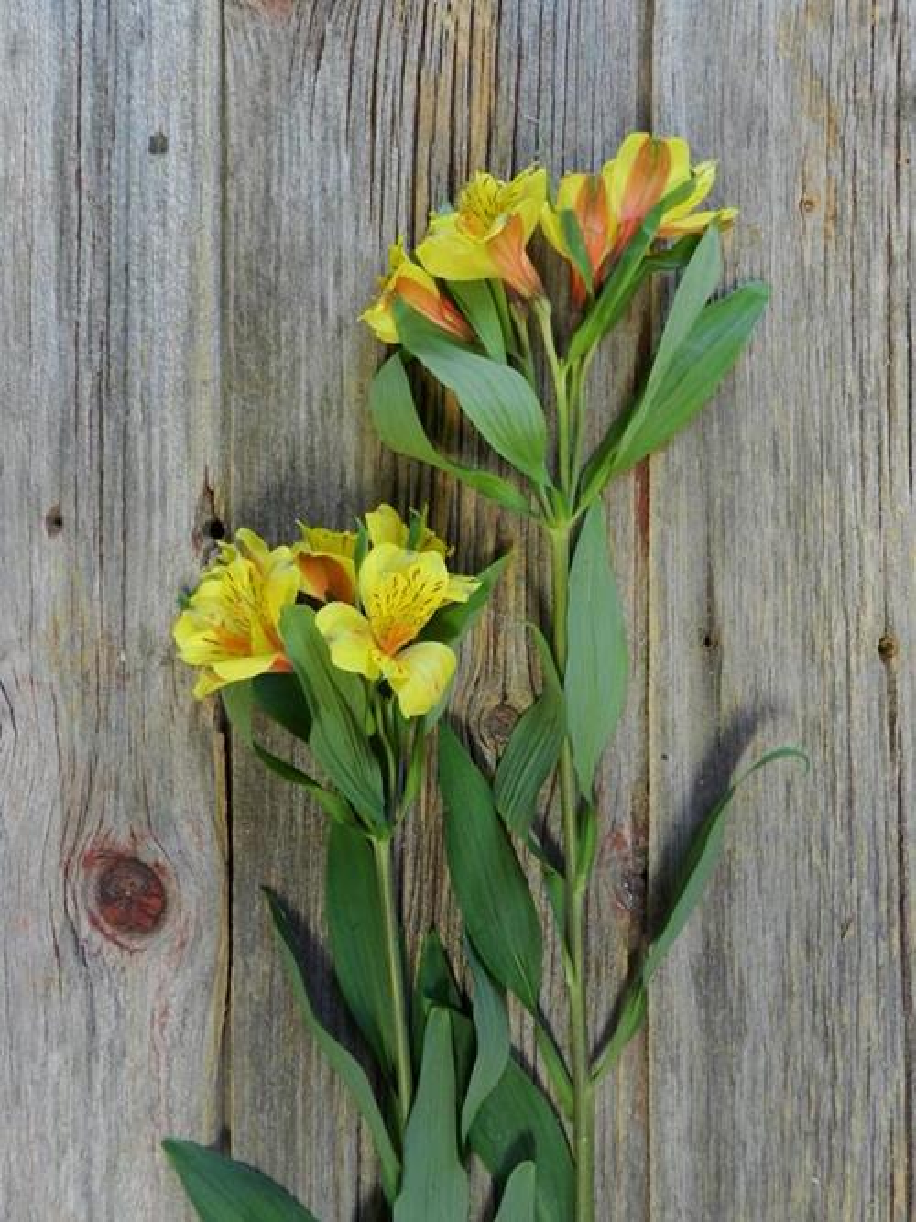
Operator: What's the overall length of the flower cluster at (559, 220), in cm? A rough figure will do.
Robot: 11
Operator: Tell me the width of the knot in wood at (130, 896) in the real world. (in cm) A rough figure will do.
Robot: 2
Operator: Estimate the physical length of the green leaf at (682, 909) from the picture. (in cm) A rough figure will do.
Robot: 11
Operator: the depth at the green leaf at (682, 909), in cm? A rough figure will do.
Robot: 66
